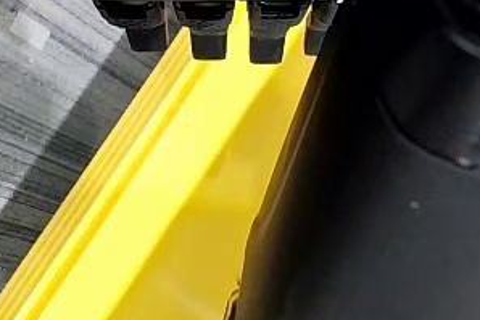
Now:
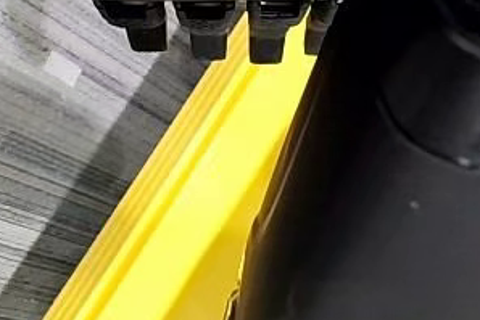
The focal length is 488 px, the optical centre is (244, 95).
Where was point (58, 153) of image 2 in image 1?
[26, 119]
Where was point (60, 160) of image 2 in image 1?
[28, 125]
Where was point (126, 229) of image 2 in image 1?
[94, 191]
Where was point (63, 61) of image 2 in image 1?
[31, 23]
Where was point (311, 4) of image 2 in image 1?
on the gripper
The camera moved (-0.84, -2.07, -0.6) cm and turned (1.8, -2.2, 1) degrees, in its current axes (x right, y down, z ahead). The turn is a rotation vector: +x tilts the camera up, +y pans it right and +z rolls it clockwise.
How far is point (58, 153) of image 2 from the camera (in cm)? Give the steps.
Match in image 1: (26, 119)
Lens distortion: small
With the camera's turn undone = (26, 119) rotated by (-1.8, 2.2, -1) degrees = (48, 137)
Shift in y = 137 − 153 = -16 px
Pixels from centre = 137 − 95 = 42 px
Depth = (focal length × move down − pixels from centre × move ahead) ÷ shift = (488 × (-2.07) − 42 × (-0.6)) ÷ (-16) = (-1010.16 − (-25.2)) ÷ (-16) = -984.96 ÷ (-16) = 61.6 cm
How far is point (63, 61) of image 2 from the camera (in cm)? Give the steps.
Match in image 1: (31, 23)
Lens distortion: small
With the camera's turn undone = (31, 23) rotated by (-1.8, 2.2, -1) degrees = (53, 43)
Shift in y = 43 − 61 = -18 px
Pixels from centre = 43 − 95 = -52 px
Depth = (focal length × move down − pixels from centre × move ahead) ÷ shift = (488 × (-2.07) − (-52) × (-0.6)) ÷ (-18) = (-1010.16 − 31.2) ÷ (-18) = -1041.36 ÷ (-18) = 57.9 cm
